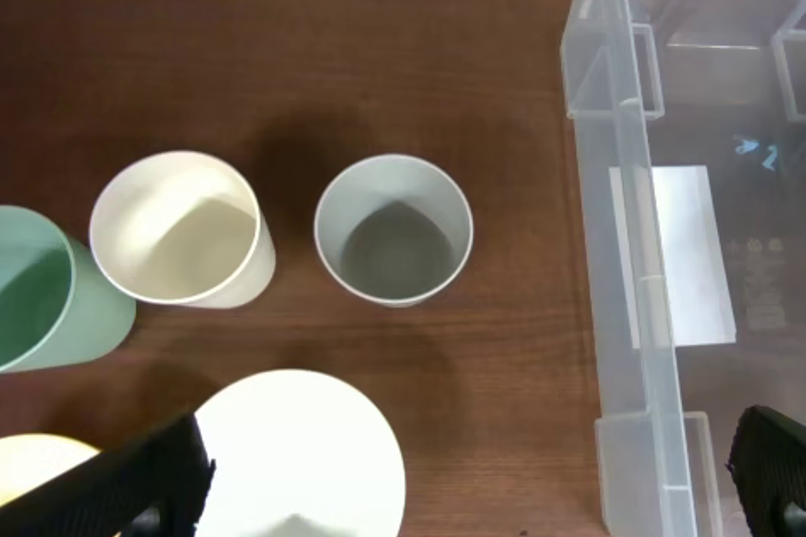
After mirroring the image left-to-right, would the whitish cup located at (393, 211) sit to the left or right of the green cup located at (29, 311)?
left
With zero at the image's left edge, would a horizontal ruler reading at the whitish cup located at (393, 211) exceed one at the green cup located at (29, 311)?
yes
